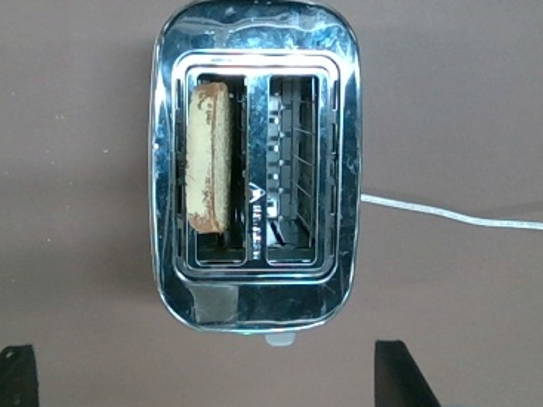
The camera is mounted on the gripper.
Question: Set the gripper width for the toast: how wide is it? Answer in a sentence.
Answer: My estimate is 3.1 centimeters.

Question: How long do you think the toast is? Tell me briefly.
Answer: Roughly 10.5 centimeters at its longest.

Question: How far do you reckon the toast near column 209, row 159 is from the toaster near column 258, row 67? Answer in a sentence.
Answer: I get 7.4 centimeters.

